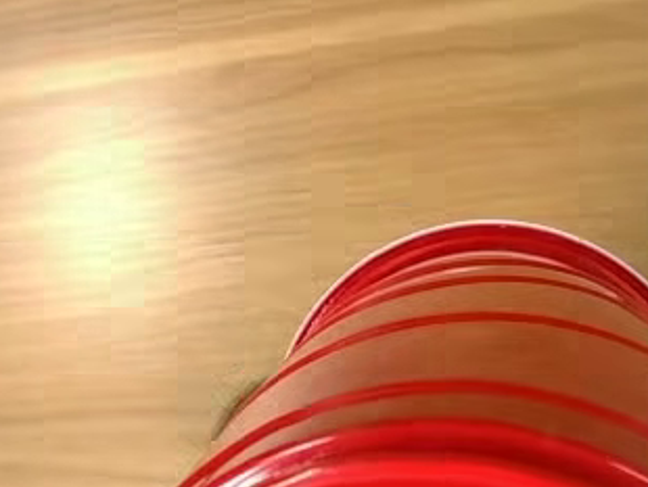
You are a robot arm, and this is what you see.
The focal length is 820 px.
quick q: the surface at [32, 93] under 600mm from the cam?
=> Yes.
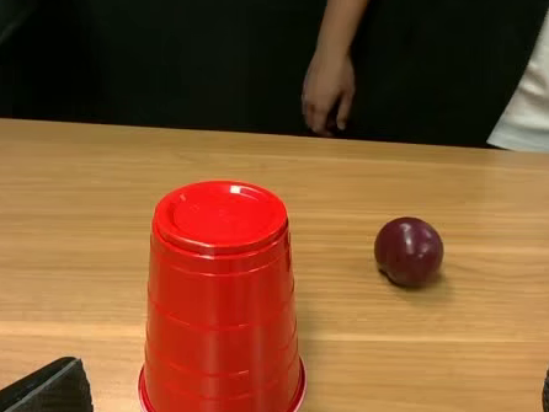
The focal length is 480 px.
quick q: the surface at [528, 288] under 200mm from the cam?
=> No.
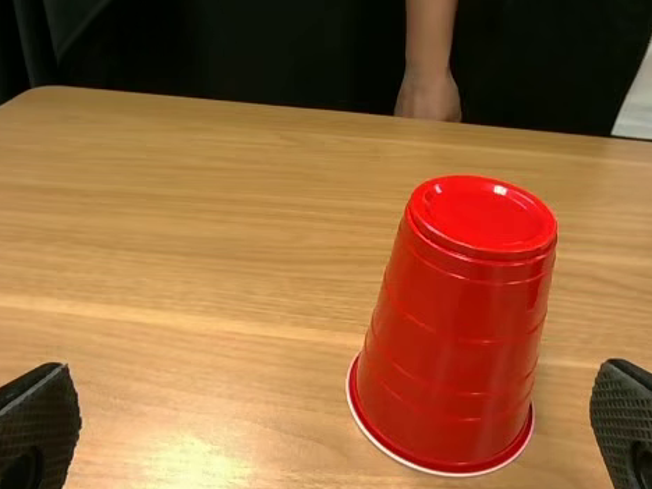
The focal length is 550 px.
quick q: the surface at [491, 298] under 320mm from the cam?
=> Yes.
